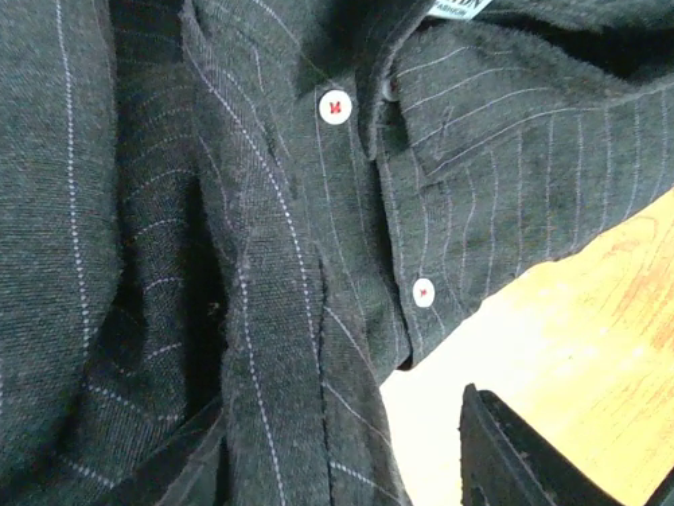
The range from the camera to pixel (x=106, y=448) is 8.3 cm.
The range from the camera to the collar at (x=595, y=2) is 15.6 cm.
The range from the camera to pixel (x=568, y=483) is 6.3 cm.
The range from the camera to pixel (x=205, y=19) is 11.7 cm.
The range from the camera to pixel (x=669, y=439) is 31.9 cm.
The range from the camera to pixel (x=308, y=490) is 7.7 cm.
